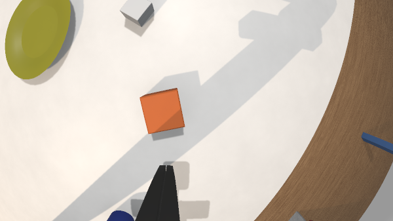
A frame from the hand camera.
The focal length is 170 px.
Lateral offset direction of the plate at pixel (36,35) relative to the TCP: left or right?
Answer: left
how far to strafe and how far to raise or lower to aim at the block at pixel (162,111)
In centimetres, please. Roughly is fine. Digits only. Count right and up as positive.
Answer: (-1, 3)
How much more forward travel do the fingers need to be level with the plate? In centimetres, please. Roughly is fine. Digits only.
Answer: 11
